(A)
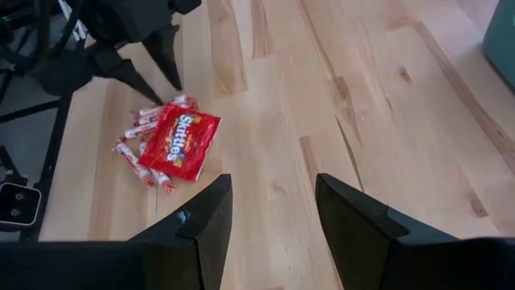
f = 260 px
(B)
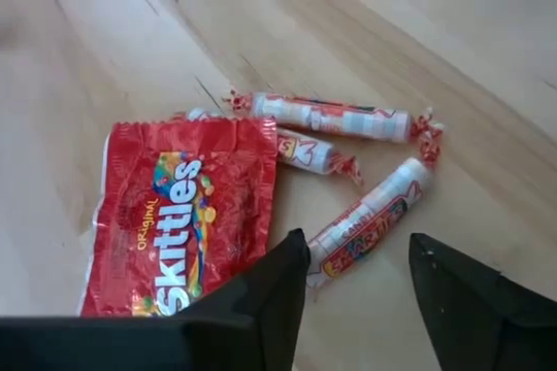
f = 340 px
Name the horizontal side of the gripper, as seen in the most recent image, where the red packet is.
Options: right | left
left
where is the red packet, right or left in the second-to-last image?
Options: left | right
left
